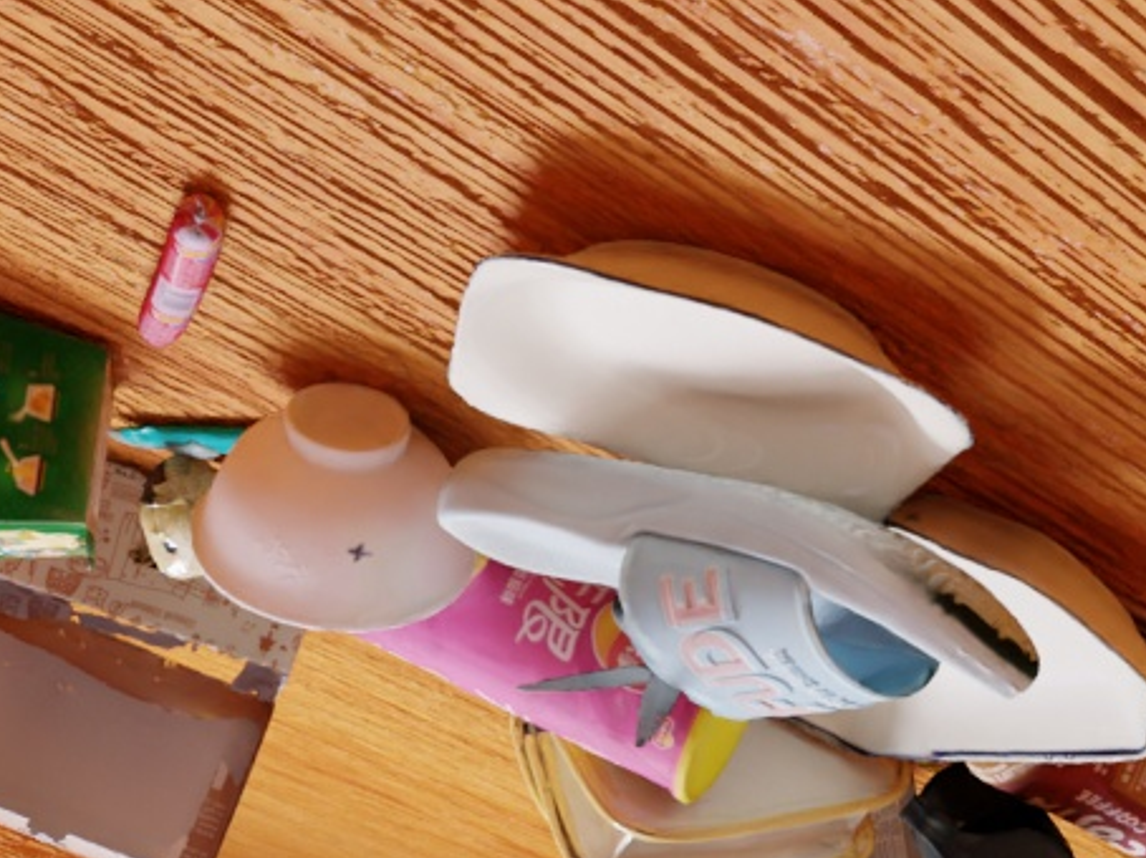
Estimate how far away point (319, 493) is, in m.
0.91
